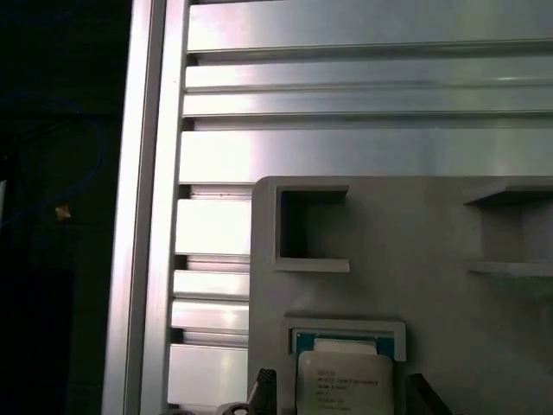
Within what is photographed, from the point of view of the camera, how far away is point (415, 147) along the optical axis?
0.593 ft

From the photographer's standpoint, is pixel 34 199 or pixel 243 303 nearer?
pixel 243 303

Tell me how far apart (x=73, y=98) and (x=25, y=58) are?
0.24 m

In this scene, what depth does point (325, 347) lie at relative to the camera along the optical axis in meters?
0.16

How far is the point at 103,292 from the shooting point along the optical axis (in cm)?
102.3

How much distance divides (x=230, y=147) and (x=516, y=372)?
0.594 ft

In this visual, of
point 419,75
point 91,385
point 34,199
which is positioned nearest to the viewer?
point 419,75

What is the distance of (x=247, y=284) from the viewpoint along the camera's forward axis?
0.18 m

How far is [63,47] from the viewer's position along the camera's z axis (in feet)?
3.69

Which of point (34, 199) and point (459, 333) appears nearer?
point (459, 333)

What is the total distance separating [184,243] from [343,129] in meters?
0.11

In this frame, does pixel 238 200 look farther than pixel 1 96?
No

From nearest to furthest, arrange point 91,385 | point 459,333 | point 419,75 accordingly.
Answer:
point 459,333
point 419,75
point 91,385

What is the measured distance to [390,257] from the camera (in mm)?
171

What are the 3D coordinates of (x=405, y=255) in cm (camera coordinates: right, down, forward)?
(6.4, 2.2, 17.0)

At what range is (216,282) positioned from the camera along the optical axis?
184mm

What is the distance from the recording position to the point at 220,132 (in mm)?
192

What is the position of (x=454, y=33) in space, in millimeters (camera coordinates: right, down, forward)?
(97, -97, 184)

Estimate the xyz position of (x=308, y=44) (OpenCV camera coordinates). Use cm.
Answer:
(1.8, -9.5, 19.2)

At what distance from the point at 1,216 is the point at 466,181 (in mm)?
1266

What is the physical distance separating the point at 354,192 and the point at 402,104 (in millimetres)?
56

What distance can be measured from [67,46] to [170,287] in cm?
127.9

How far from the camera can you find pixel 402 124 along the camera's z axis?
185 millimetres
